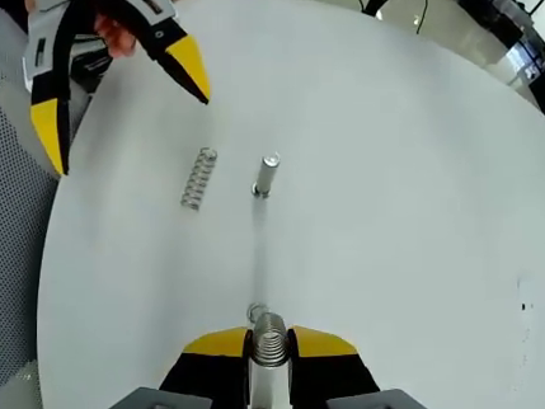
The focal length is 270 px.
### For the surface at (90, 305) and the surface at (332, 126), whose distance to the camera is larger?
The surface at (332, 126) is deeper.

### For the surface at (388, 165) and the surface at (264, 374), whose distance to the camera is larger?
The surface at (388, 165) is deeper.

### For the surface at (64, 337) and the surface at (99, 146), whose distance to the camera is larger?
The surface at (99, 146) is deeper.

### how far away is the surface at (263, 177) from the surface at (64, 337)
Somewhere around 0.217 meters.

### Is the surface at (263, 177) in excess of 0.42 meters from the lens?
No

